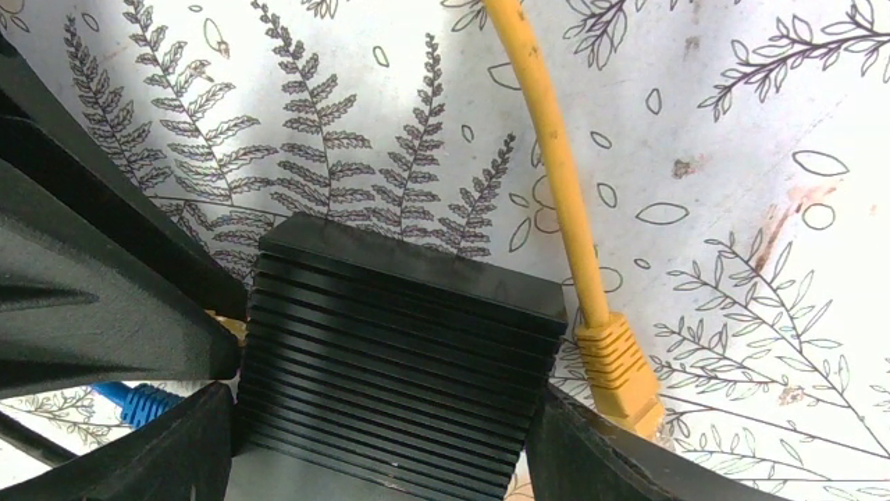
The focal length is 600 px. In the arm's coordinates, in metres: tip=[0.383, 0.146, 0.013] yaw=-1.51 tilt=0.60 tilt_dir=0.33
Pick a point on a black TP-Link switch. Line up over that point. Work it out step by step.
Black TP-Link switch: at (403, 341)
Where the gripper would land: (379, 395)
Gap right in the picture ≈ 0.009 m
Gap up in the picture ≈ 0.020 m
Picture right, in the arm's axes = (cos(yaw), sin(yaw)) = (cos(-1.51), sin(-1.51)) = (0.061, -0.998)
Picture up, in the arm's axes = (-sin(yaw), cos(yaw)) = (0.998, 0.061)
Move = gap right × picture right + gap up × picture up = 0.009 × (0.061, -0.998) + 0.020 × (0.998, 0.061) = (0.021, -0.008) m
Goal = tip + move = (0.383, 0.146) + (0.021, -0.008) = (0.404, 0.138) m
Distance to move = √(0.021² + (-0.008)²) = 0.022 m
Already lined up (within 0.02 m)? 0.022 ≥ 0.02, so no
